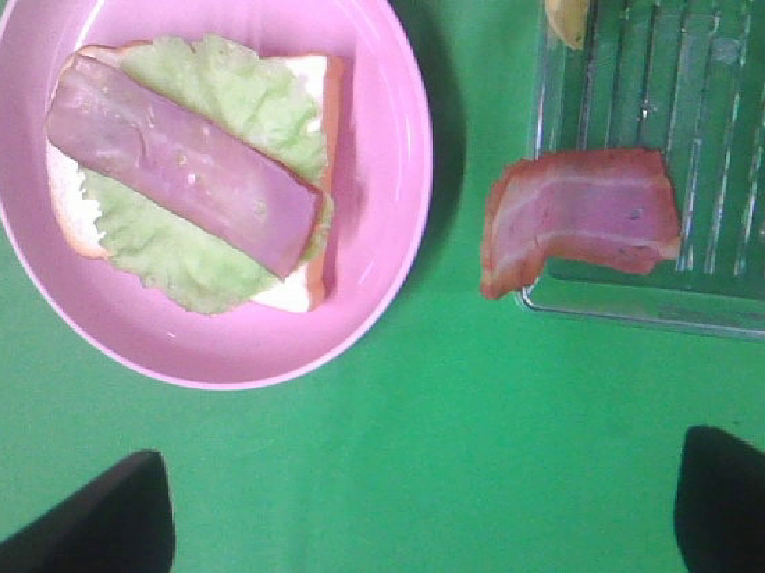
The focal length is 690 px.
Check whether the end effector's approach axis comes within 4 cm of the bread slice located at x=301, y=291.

no

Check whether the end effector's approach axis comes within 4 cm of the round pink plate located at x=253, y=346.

no

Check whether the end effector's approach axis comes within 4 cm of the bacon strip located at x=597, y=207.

no

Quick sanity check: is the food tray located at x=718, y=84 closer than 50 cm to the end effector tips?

yes

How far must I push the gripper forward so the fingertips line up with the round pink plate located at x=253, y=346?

19.5 cm

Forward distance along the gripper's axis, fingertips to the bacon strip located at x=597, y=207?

17.7 cm

